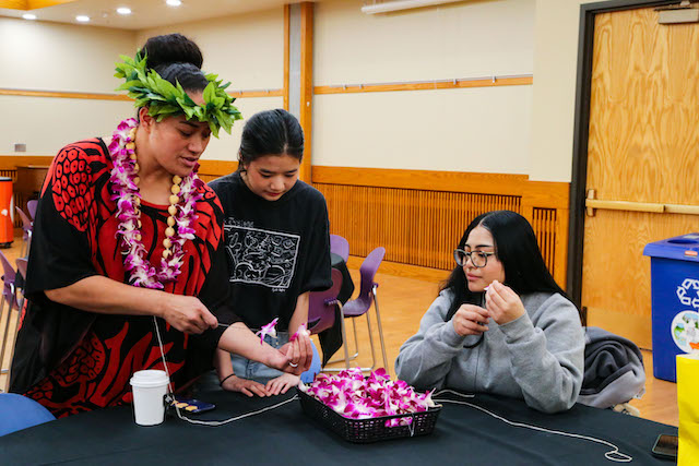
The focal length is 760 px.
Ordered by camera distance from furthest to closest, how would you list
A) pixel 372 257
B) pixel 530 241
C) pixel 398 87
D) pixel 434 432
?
pixel 398 87 > pixel 372 257 > pixel 530 241 > pixel 434 432

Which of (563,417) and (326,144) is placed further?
(326,144)

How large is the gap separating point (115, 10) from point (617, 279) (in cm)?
832

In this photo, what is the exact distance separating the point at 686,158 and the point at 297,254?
3783 millimetres

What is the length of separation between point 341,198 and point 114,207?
7658 millimetres

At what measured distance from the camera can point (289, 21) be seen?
9.88 meters

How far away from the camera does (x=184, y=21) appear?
11.6 metres

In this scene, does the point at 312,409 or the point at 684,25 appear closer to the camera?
the point at 312,409

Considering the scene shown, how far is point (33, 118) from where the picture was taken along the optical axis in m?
12.0

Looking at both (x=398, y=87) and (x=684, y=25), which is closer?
(x=684, y=25)

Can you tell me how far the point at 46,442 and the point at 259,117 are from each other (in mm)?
1148

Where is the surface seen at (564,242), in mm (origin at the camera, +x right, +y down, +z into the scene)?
(1649, 76, 5848)

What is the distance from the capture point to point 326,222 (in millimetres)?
2574

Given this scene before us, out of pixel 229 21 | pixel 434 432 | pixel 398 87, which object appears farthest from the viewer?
pixel 229 21

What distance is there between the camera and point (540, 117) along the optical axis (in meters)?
5.95

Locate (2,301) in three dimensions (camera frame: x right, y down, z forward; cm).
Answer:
(-220, 44, 483)

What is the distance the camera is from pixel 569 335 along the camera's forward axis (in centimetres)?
217

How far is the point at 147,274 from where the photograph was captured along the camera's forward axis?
194cm

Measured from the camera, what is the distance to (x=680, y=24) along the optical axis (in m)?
5.21

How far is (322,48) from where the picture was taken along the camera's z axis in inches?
379

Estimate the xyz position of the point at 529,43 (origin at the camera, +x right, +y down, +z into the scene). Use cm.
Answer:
(174, -184, 736)

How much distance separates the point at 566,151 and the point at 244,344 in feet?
14.2

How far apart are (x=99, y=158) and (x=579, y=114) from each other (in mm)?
4505
